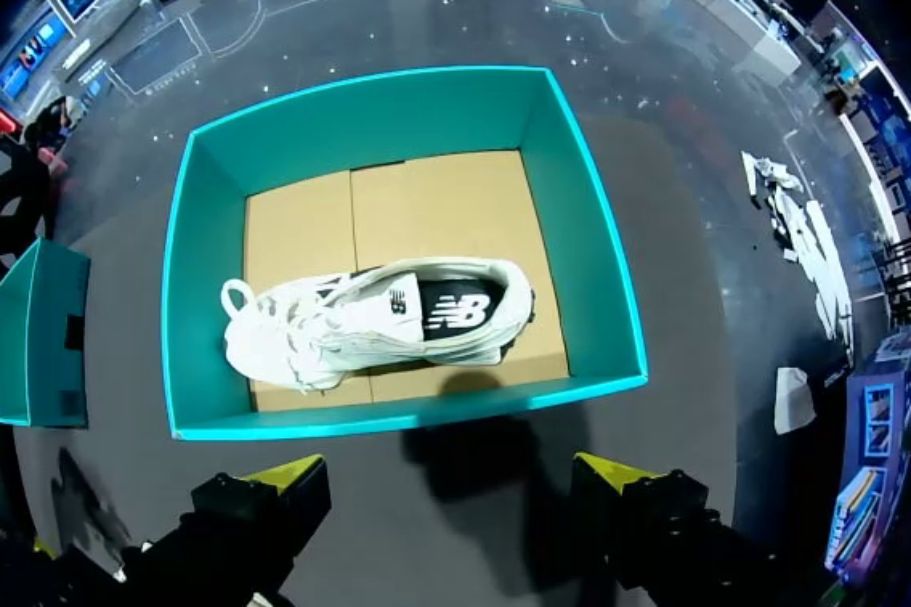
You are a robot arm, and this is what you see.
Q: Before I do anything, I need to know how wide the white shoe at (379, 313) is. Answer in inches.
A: 3.0 inches.
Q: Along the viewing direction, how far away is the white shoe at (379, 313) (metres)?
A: 0.251 metres.
